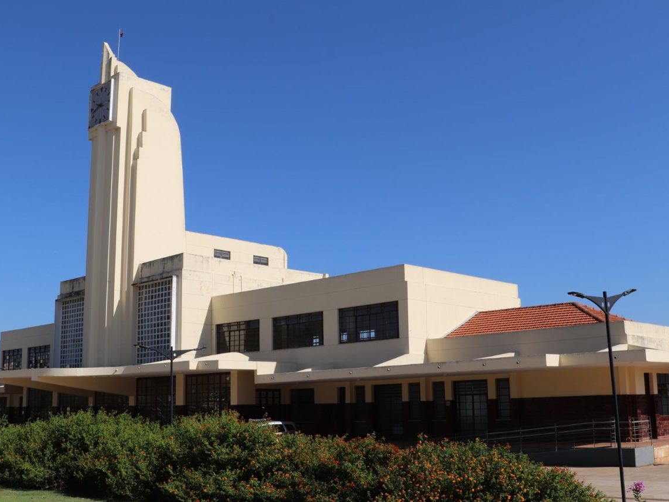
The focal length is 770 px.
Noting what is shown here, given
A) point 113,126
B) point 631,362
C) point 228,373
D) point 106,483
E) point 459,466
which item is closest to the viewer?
point 459,466

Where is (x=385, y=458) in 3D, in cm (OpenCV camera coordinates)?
(88, 356, 1327)

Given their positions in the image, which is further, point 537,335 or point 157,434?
point 537,335

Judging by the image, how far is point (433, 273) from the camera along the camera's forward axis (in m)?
30.9

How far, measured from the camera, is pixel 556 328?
2746 centimetres

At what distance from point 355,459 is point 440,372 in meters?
13.6

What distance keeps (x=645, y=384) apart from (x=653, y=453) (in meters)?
5.03

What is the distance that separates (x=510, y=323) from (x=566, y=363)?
5.70 metres

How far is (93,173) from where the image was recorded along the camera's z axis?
40791mm

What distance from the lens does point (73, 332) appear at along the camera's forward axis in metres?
41.2

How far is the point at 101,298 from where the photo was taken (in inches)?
1519

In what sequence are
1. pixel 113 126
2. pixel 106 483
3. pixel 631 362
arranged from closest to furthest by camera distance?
1. pixel 106 483
2. pixel 631 362
3. pixel 113 126

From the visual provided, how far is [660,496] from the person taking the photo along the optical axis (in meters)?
15.4

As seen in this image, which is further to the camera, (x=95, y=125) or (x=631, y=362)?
(x=95, y=125)

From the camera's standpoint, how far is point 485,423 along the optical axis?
28926 millimetres

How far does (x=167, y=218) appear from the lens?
39.7m

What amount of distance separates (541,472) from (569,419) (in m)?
16.1

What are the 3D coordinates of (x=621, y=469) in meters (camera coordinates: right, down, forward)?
(5.39, 4.11, 14.53)

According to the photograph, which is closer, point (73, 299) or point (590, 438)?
point (590, 438)

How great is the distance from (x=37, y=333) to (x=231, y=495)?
3961 cm

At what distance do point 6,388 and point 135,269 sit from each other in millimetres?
16837

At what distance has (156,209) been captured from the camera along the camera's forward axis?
3919 centimetres

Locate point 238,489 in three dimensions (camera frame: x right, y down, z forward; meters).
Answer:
(-1.82, 4.52, 14.54)
